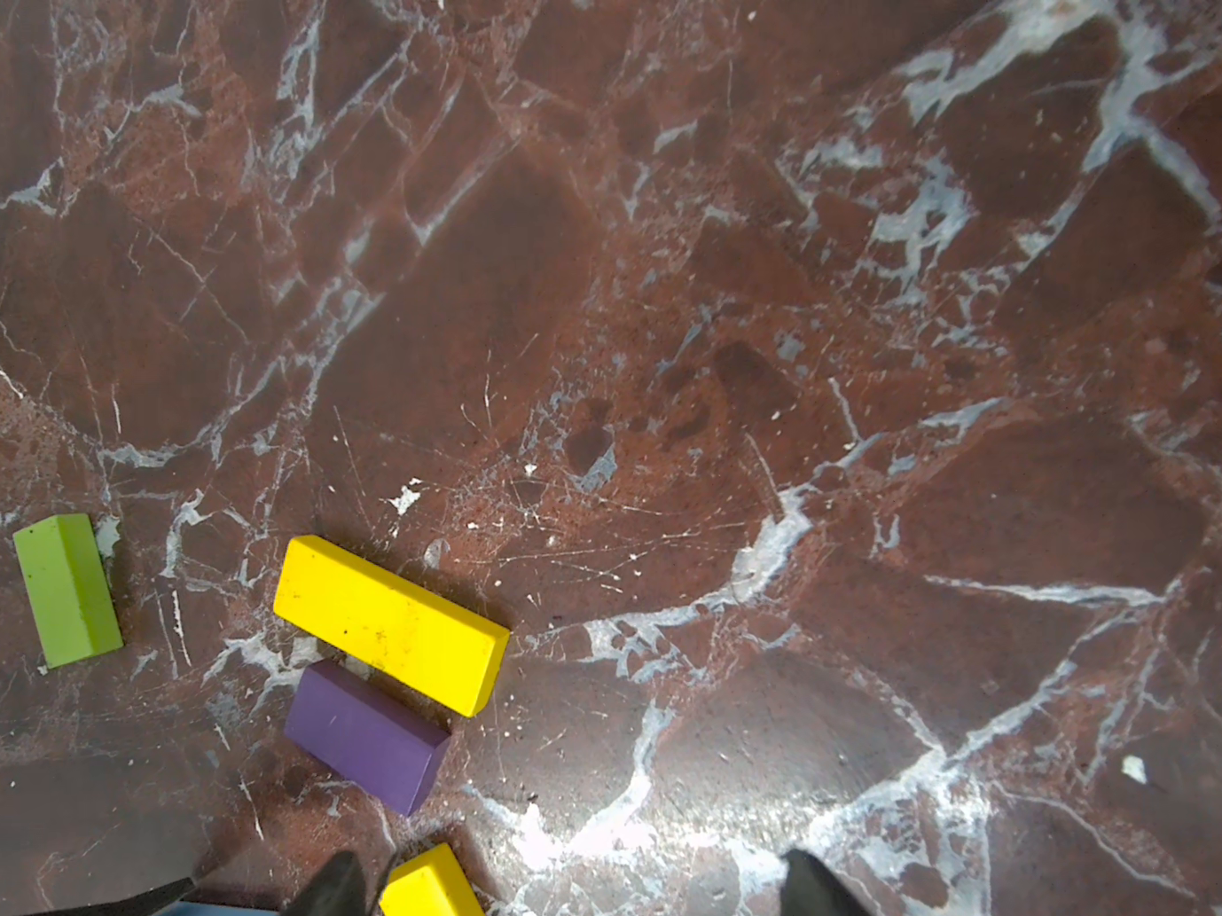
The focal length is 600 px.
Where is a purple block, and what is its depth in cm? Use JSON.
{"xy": [378, 744], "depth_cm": 22.7}
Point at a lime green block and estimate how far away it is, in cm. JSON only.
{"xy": [52, 544], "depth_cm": 26.5}
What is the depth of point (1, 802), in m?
0.310
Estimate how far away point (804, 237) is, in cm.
18.5
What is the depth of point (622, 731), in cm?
21.4
